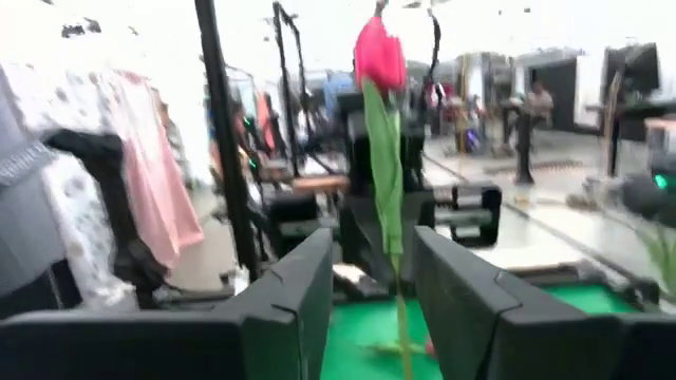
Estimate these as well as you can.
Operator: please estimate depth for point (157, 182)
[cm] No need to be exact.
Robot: That's 323 centimetres.
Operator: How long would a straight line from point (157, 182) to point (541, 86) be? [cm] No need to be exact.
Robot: Around 505 centimetres, point to point.
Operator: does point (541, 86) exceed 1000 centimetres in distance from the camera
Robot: nope
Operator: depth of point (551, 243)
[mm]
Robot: Close to 2681 millimetres.
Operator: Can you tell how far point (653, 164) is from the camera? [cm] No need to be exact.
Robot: I'd say 298 centimetres.
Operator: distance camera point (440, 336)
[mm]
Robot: Maybe 84 millimetres.
